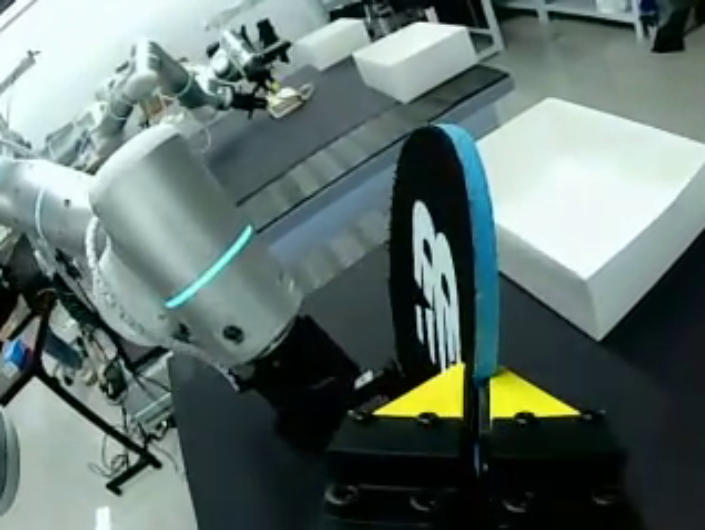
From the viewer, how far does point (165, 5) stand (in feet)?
11.774

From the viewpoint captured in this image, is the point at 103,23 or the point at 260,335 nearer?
the point at 260,335

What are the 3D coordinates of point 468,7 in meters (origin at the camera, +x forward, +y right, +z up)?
(3.396, 0.894, 2.155)

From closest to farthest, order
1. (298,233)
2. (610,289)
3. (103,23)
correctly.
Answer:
(610,289), (298,233), (103,23)

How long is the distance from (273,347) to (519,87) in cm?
300.4

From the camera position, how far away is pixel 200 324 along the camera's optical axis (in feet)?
1.159

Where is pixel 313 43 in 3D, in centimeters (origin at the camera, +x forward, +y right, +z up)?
(221.9, -24.8, 111.8)

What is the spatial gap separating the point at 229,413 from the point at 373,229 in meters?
0.487

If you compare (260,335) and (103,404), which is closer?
(260,335)

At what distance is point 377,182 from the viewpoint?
130.4 centimetres

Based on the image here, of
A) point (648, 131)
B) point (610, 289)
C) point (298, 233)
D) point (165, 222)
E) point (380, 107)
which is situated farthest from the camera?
point (380, 107)

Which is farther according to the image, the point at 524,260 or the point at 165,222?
the point at 524,260

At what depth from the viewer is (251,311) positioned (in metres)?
0.356

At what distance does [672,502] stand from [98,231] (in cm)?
60.5

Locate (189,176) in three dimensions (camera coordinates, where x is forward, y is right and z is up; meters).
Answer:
(0.335, -0.126, 0.061)

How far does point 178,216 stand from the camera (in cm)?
32.6

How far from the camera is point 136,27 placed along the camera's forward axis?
141.23 inches

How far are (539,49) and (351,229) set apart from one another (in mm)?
2997

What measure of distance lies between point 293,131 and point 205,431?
3.830ft

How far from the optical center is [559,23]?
11.022 feet

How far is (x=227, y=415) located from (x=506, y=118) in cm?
243.3

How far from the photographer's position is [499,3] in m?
3.909

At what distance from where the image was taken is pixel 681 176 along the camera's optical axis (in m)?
0.558
